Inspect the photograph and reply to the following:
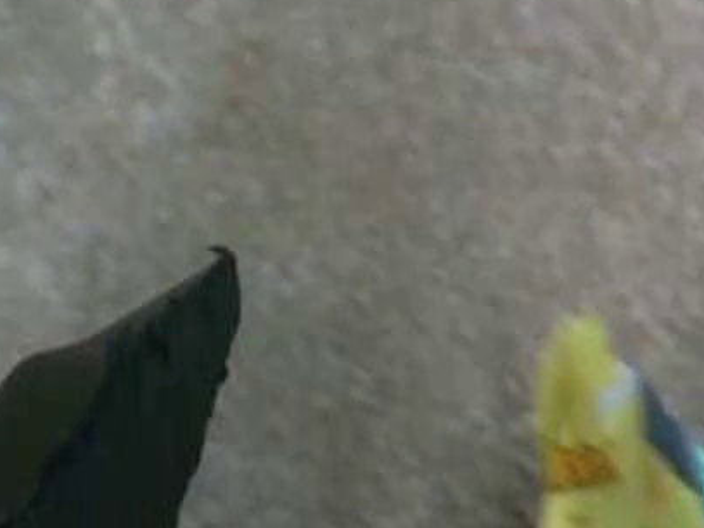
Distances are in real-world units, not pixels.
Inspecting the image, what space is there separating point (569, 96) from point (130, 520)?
0.136 metres

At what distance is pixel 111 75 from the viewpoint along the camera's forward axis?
200mm

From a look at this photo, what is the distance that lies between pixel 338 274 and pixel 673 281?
0.078 meters

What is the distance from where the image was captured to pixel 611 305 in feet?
0.617

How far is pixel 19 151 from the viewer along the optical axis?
19.6 centimetres

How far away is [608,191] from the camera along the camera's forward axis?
0.194 metres

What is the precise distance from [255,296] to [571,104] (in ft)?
0.266

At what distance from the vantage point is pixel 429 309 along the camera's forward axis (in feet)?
0.615

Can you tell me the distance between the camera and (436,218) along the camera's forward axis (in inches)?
7.57

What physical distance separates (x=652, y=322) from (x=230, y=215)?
0.317 ft

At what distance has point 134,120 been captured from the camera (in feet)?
0.648

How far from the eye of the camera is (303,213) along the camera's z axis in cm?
19.3

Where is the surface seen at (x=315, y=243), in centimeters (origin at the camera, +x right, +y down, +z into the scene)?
(-0.7, -0.3, 19.1)

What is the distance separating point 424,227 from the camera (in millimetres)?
192

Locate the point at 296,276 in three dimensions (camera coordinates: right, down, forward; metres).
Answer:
(-0.011, 0.002, 0.190)

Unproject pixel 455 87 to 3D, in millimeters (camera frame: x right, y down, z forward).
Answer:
(25, -31, 200)

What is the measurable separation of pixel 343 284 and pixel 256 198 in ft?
0.079
